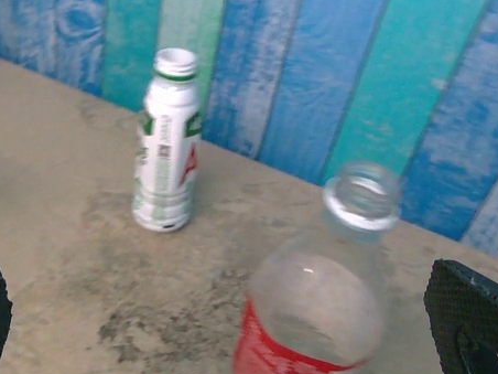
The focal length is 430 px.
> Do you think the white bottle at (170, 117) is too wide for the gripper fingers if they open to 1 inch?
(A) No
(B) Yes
(B)
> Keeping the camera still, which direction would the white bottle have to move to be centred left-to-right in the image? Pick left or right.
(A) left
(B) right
(B)
